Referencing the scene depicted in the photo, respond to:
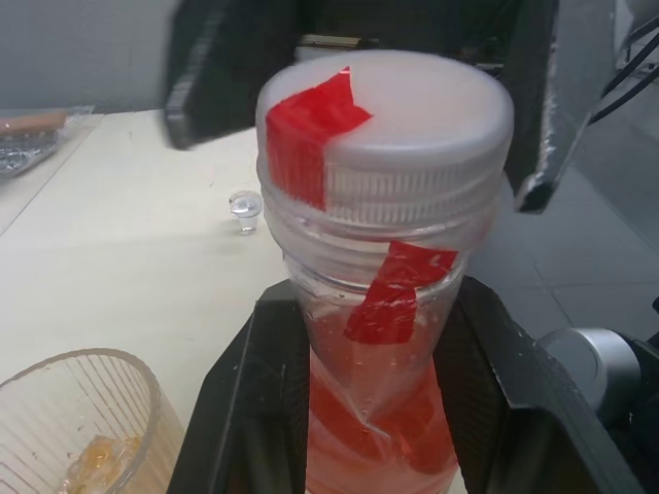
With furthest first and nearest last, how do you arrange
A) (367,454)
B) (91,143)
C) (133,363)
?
1. (91,143)
2. (133,363)
3. (367,454)

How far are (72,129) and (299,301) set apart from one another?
0.631 meters

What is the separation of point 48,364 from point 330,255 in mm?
148

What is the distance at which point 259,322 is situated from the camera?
0.218ft

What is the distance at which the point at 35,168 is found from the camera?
18.36 inches

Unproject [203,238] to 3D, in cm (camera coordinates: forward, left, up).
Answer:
(35.0, 11.3, 0.5)

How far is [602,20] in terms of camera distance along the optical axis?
62 millimetres

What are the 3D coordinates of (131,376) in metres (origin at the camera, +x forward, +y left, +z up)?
(0.153, 0.078, -0.051)

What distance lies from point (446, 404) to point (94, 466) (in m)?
0.168

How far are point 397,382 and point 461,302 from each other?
21 millimetres

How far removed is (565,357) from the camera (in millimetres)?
379

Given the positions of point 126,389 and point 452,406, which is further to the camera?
point 126,389

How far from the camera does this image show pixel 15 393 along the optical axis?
0.464 feet

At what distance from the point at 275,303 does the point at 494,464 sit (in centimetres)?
4.3

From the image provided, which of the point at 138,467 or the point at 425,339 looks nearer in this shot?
the point at 425,339

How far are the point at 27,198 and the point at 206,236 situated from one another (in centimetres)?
22.4

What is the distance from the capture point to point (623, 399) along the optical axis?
13.47 inches

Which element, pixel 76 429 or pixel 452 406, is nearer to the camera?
pixel 452 406

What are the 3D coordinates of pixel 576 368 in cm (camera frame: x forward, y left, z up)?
(36.9, -22.5, -11.6)

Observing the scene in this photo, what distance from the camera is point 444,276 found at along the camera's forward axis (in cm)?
5.8

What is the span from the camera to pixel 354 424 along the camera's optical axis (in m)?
0.088

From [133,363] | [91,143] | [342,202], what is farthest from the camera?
[91,143]

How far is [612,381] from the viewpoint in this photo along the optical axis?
0.347 m
